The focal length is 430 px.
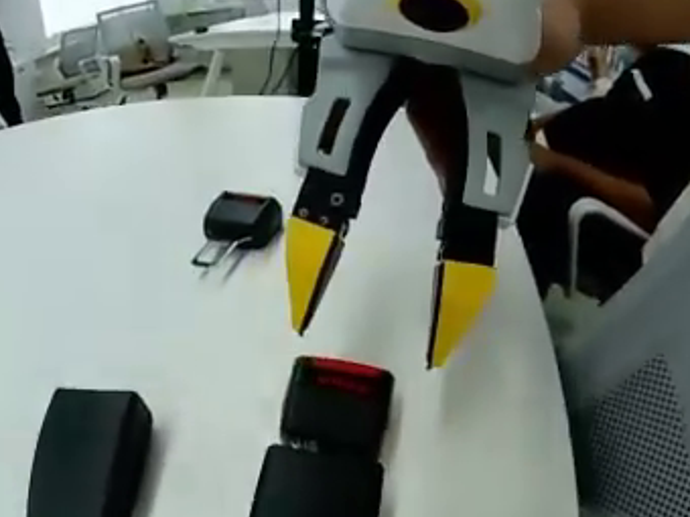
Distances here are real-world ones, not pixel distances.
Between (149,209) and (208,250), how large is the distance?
9.0 cm

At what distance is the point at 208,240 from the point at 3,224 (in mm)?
236

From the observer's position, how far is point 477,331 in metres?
0.258

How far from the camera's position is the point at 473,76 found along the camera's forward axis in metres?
0.171

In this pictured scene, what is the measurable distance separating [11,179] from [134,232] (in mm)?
278

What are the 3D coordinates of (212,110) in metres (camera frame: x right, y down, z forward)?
(-0.182, -0.225, 0.586)

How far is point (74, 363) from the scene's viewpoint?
0.206 meters

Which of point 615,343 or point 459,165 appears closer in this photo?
point 459,165

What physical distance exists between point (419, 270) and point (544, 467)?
0.157 metres

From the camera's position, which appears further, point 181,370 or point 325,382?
point 181,370

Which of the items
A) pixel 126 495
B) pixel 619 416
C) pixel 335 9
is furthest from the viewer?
pixel 619 416

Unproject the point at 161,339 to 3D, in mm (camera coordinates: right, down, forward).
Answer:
(-105, 44, 227)

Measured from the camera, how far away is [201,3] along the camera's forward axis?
138.76 inches

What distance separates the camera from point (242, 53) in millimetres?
2428

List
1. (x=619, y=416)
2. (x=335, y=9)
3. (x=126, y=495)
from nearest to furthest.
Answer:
(x=126, y=495), (x=335, y=9), (x=619, y=416)

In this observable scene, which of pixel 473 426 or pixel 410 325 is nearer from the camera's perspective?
pixel 473 426

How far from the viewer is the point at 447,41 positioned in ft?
0.508

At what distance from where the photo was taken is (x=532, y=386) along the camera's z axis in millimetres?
228

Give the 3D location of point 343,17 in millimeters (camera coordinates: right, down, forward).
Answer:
(4, -103, 162)

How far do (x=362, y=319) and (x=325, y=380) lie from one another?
78 millimetres

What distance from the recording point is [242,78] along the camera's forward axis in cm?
248.1

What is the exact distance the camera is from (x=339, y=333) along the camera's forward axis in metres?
0.245

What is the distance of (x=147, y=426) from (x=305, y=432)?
2.91 inches
